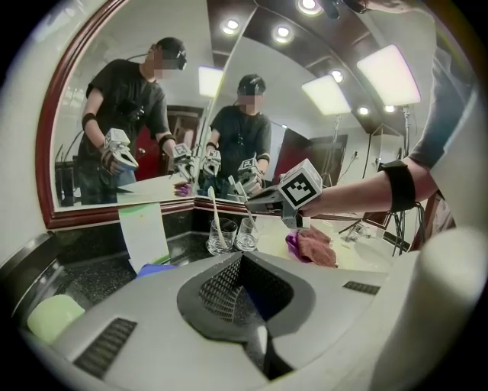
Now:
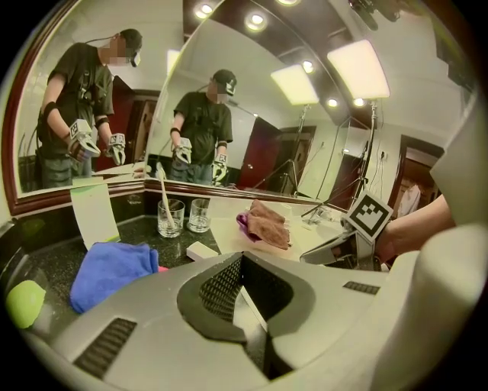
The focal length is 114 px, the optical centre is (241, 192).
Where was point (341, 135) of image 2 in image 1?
[373, 143]
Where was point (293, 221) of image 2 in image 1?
[334, 240]
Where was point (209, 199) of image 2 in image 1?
[255, 218]
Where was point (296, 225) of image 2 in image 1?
[336, 244]
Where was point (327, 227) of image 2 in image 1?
[364, 245]
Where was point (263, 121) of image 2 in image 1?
[293, 132]
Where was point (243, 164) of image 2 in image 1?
[274, 176]
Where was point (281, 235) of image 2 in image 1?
[329, 256]
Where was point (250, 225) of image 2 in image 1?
[302, 247]
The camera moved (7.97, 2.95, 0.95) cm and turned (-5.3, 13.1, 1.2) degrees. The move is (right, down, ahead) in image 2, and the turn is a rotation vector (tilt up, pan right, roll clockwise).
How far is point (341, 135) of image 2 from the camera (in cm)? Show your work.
Same point in image 1: (373, 143)
Lens distortion: too large to triangulate
Estimated depth ≈ 117.1 cm
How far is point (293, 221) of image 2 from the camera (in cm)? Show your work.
Same point in image 1: (334, 240)
Lens distortion: too large to triangulate
Estimated depth ≈ 69.6 cm
